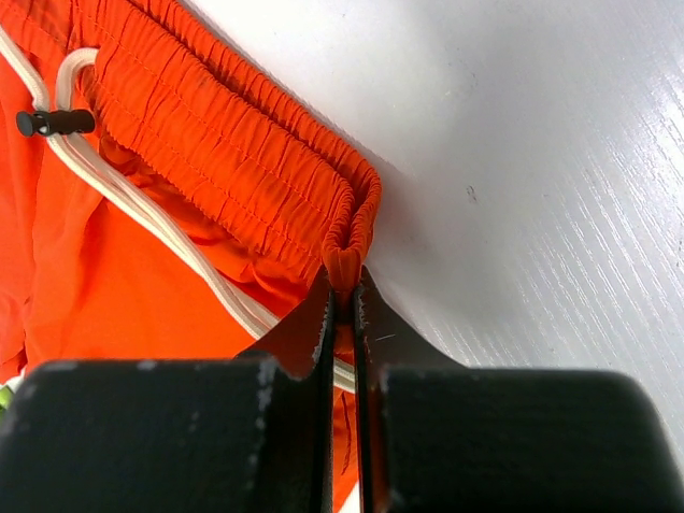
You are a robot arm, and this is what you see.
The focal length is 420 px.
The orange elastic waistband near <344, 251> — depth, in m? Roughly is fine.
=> Approximately 0.14 m.
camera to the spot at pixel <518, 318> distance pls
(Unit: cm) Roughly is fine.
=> The camera is 16 cm from the spot at pixel <518, 318>.
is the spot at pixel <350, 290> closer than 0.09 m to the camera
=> Nope.
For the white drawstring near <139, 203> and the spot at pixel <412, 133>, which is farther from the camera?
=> That would be the white drawstring near <139, 203>.
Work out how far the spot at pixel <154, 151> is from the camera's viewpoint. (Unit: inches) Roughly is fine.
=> Approximately 8 in.
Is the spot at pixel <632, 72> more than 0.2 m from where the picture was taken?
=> Nope.
